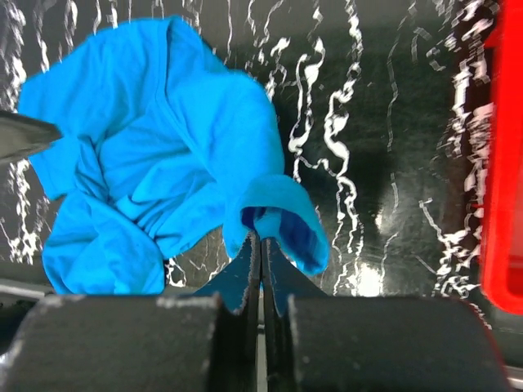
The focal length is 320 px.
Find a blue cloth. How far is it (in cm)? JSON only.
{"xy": [167, 154], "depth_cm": 39.1}
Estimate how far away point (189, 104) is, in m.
0.338
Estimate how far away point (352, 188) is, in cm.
33.7
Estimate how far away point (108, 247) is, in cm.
38.2
